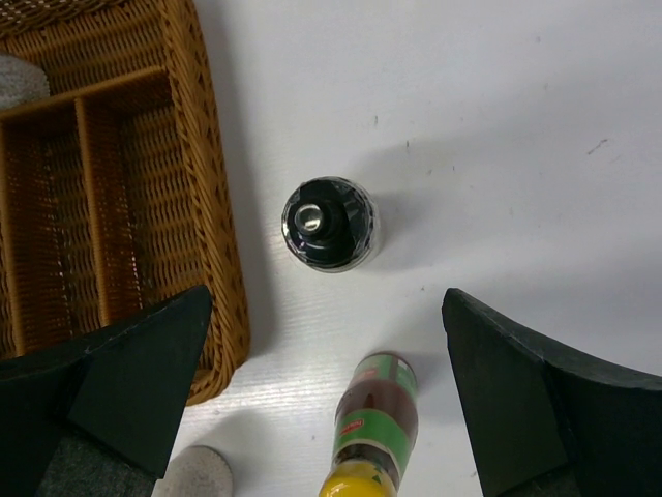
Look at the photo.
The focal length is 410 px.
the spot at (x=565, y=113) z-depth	326 millimeters
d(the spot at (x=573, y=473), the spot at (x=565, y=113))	329 millimeters
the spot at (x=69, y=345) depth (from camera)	91 millimeters
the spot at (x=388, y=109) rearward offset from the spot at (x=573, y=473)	283 millimeters
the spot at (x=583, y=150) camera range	323 millimeters
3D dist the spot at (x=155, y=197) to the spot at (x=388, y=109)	228 millimeters
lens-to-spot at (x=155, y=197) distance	378 millimeters
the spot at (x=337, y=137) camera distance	358 millimeters
